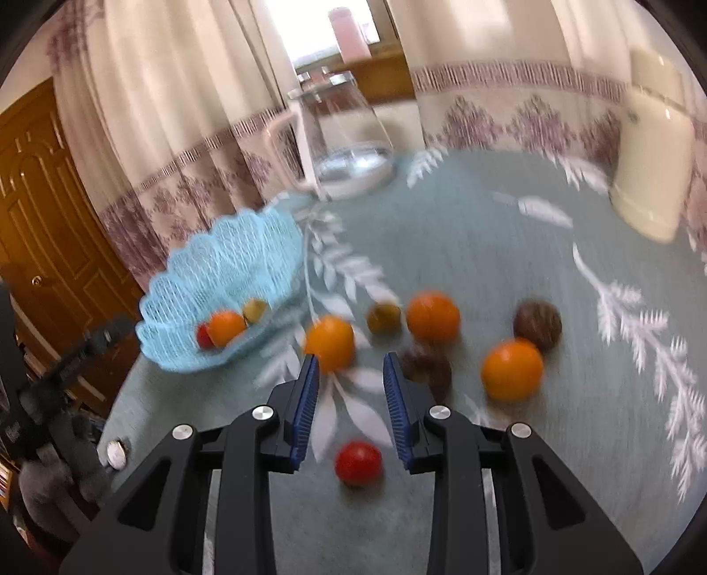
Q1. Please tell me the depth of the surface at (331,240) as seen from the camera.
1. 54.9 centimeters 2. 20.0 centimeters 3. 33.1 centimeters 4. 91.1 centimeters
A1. 3.

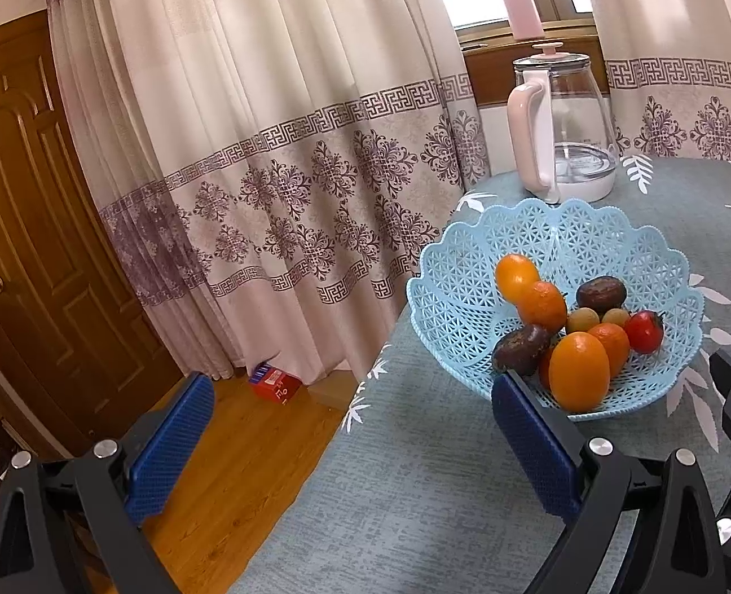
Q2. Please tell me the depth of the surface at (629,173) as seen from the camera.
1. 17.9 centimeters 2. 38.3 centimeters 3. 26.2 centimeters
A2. 2.

